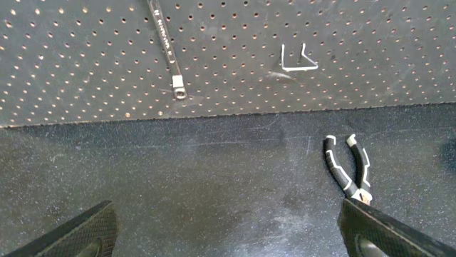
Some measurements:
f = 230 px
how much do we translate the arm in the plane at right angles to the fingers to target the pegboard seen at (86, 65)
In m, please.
Left: 0.20 m, up: 0.01 m
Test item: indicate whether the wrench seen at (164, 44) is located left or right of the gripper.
Left
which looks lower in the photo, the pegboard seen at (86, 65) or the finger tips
The finger tips
